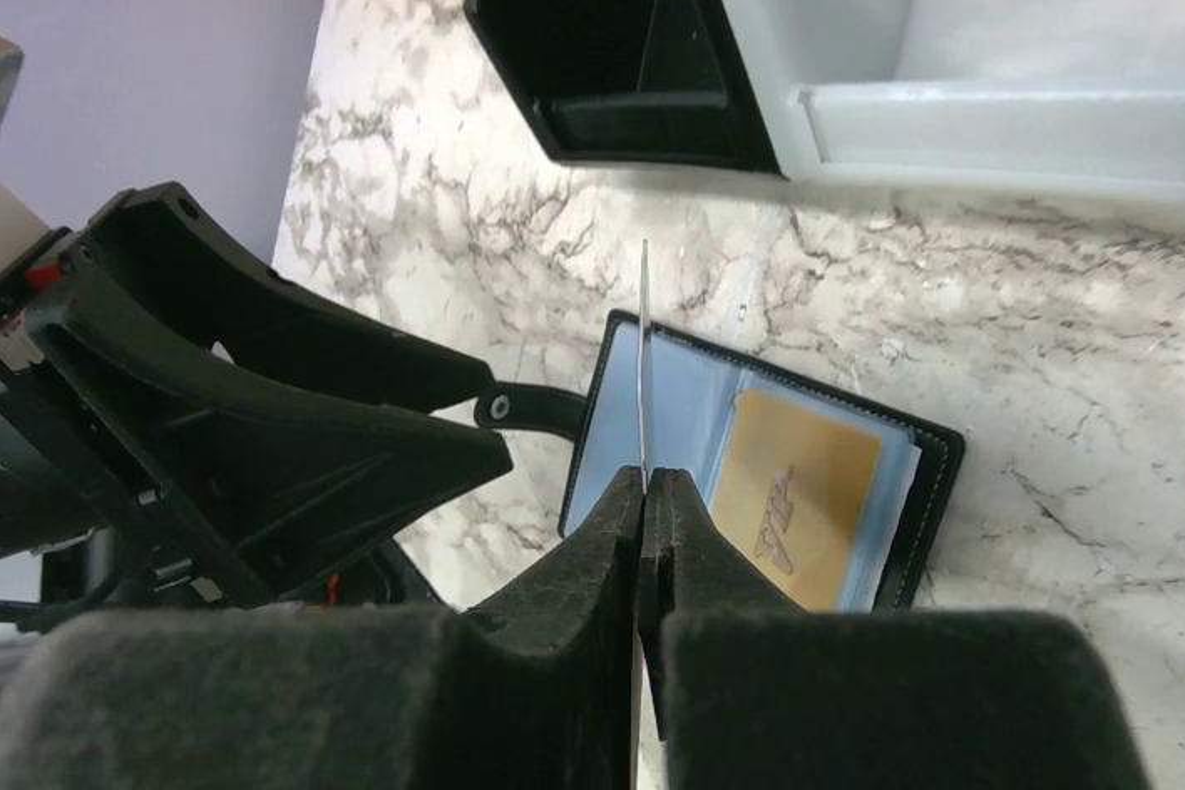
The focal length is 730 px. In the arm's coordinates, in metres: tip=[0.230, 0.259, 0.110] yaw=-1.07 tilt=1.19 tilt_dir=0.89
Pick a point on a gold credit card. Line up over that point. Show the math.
Gold credit card: pixel (802, 459)
Going straight down, the gripper lands at: (863, 487)
Offset right in the picture ≈ -0.021 m
Offset up in the picture ≈ 0.009 m
Picture right, in the arm's axes = (cos(yaw), sin(yaw)) = (cos(-1.07), sin(-1.07)) = (0.480, -0.877)
Picture up, in the arm's axes = (-sin(yaw), cos(yaw)) = (0.877, 0.480)
Move = offset right × picture right + offset up × picture up = -0.021 × (0.480, -0.877) + 0.009 × (0.877, 0.480) = (-0.002, 0.023) m
Target = tip + move = (0.230, 0.259) + (-0.002, 0.023) = (0.228, 0.282) m
Distance to move = √((-0.002)² + 0.023²) = 0.023 m
Lined up before moving (within 0.02 m)? 0.023 ≥ 0.02, so no
